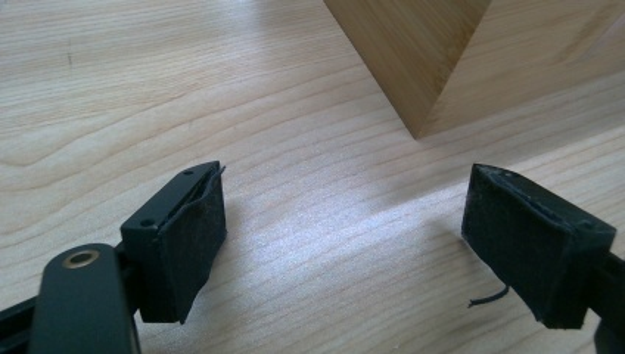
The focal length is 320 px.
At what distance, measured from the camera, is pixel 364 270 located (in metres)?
0.100

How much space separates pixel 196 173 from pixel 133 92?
2.82 inches

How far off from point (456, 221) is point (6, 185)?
0.504ft

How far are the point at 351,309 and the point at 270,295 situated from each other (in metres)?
0.025

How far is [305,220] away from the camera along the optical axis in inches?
4.22

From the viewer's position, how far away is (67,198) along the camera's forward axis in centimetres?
10.7

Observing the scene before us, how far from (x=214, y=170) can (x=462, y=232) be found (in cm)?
8.0

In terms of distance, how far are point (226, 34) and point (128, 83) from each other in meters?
0.047

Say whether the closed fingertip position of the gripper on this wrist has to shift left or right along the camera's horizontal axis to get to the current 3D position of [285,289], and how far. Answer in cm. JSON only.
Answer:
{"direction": "left", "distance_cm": 1.8}

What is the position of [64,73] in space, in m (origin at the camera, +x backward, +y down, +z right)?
(-0.132, -0.043, -0.103)

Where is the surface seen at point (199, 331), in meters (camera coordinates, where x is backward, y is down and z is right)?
(-0.091, 0.044, -0.032)

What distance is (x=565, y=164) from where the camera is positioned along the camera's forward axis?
11.9 centimetres

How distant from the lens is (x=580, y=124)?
0.128 metres

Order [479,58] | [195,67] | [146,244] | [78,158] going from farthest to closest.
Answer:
[195,67] > [78,158] > [479,58] > [146,244]

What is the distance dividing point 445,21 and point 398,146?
0.045m

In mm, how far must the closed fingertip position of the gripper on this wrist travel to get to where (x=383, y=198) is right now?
16

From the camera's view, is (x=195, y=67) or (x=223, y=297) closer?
(x=223, y=297)

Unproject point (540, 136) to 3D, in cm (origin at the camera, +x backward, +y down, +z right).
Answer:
(-12.5, -1.6, 8.9)

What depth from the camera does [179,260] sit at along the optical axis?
66 millimetres

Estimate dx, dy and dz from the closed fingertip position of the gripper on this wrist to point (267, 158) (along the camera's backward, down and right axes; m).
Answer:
(-0.006, -0.009, -0.026)

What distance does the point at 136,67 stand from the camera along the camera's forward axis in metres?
0.135

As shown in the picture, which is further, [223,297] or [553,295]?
[223,297]

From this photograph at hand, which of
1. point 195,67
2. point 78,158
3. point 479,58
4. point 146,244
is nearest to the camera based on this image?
point 146,244

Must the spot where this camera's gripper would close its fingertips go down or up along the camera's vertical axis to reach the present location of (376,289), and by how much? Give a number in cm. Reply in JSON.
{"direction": "down", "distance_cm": 3.3}

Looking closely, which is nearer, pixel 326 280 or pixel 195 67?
pixel 326 280

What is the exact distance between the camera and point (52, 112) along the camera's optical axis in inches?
4.83

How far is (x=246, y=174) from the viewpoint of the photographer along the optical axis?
0.375 ft
